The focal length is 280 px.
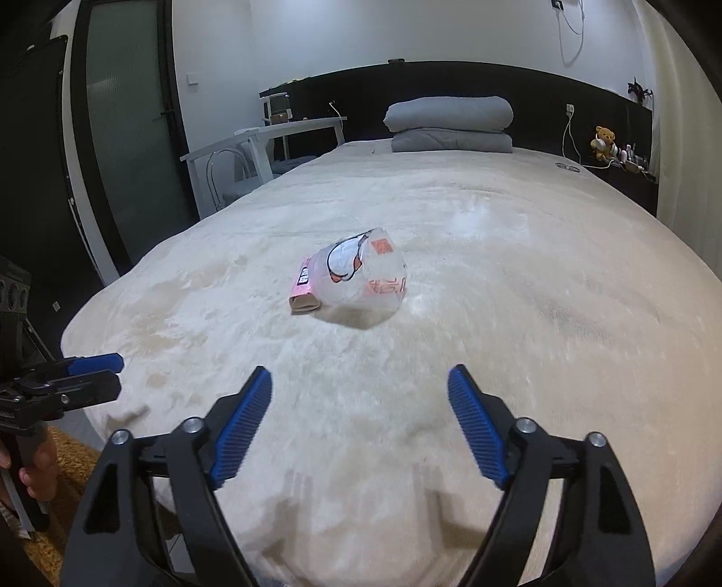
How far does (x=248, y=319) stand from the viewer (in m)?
0.301

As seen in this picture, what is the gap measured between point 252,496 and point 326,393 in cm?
10.5

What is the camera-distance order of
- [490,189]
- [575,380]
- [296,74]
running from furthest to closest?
[296,74] > [490,189] > [575,380]

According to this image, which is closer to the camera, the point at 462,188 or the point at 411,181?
the point at 462,188

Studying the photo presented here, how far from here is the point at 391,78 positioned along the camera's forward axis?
55.32 inches

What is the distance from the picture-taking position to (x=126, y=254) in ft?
3.460

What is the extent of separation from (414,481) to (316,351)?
142mm

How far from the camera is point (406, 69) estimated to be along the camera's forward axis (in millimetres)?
1340

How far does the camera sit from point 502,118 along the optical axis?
1.041 m

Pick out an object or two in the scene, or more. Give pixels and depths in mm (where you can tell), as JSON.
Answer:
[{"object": "white desk", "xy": [260, 160], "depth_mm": 1065}, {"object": "carton", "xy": [303, 289], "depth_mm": 285}, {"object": "teddy bear", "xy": [605, 142]}, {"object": "cup", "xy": [361, 282], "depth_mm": 229}]

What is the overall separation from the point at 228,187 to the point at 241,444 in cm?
176.3

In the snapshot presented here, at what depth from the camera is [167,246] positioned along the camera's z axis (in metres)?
0.527

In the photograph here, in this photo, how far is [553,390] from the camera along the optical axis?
0.178 metres

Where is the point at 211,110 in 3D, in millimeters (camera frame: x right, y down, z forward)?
(-965, -1255, 1329)

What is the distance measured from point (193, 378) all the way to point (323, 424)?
0.152 metres

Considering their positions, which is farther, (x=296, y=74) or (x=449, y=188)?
(x=296, y=74)

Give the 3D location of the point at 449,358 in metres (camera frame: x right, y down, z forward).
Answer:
(0.073, 0.047, 0.209)

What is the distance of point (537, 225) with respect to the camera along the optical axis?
395 millimetres
